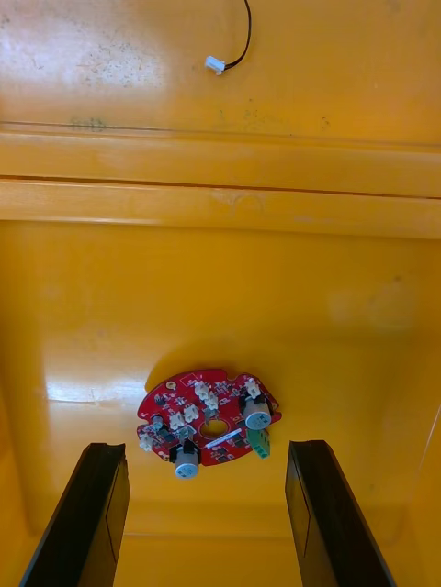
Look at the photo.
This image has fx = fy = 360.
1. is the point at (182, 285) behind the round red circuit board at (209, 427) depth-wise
no
